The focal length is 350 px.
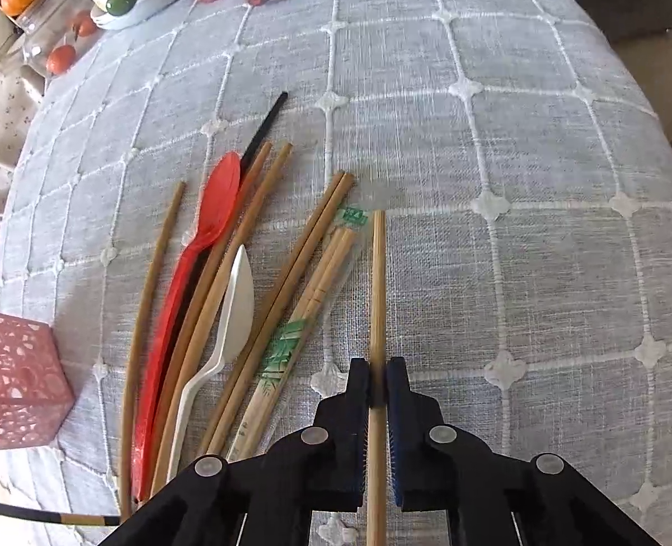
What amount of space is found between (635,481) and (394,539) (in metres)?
0.111

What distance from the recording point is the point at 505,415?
0.114 m

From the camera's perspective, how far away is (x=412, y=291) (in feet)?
0.445

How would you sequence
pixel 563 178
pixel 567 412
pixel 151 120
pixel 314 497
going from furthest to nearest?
1. pixel 151 120
2. pixel 563 178
3. pixel 567 412
4. pixel 314 497

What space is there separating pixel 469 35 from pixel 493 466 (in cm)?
21.4

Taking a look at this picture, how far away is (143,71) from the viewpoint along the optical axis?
223 millimetres

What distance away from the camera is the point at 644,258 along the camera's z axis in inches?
4.32

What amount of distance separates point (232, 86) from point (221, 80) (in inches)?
0.55

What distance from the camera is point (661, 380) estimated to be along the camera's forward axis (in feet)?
0.309

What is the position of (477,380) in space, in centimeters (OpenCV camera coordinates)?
(5.4, 4.2, 12.0)

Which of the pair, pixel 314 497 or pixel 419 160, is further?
pixel 419 160

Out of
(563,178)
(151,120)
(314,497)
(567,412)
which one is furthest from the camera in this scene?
(151,120)

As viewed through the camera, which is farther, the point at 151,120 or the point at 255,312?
the point at 151,120

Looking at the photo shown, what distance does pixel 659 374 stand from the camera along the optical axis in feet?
0.312

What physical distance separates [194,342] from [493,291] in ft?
0.431

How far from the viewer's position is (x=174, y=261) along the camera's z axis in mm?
168

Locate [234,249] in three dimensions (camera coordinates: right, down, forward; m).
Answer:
(-0.047, -0.011, 0.155)

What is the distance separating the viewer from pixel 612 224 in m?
0.118

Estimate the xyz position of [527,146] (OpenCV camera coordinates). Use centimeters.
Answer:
(8.8, -6.1, 13.6)

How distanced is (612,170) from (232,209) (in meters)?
0.186

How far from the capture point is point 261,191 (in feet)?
0.523

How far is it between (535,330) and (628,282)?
0.172 ft

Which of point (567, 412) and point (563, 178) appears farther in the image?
point (563, 178)
